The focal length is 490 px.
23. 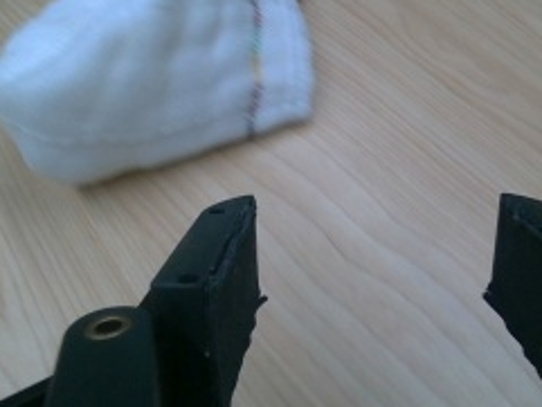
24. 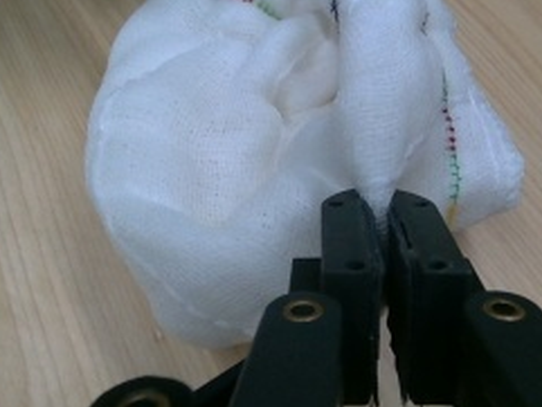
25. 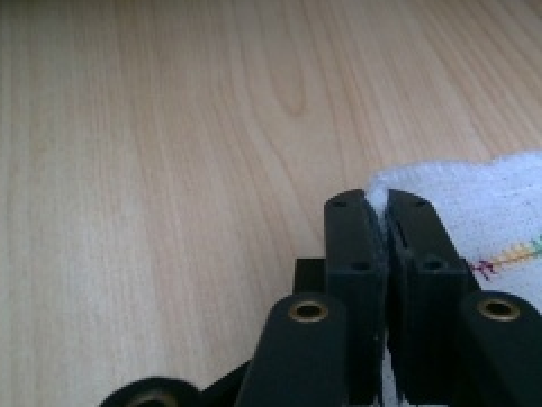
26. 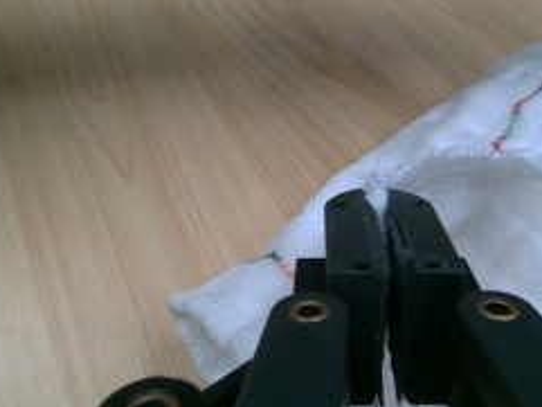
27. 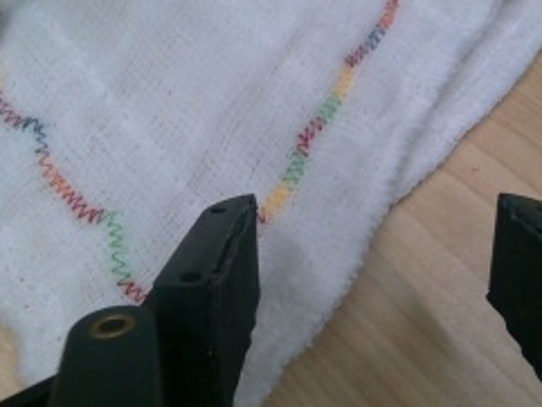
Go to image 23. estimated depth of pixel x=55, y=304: 7.1 in.
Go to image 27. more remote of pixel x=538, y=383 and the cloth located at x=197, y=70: The cloth located at x=197, y=70.
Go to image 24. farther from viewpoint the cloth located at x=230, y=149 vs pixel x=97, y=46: Pixel x=97, y=46.
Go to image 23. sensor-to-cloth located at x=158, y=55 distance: 7.6 in.
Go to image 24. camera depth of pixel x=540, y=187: 6.7 in.
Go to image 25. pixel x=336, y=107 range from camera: 5.4 in.
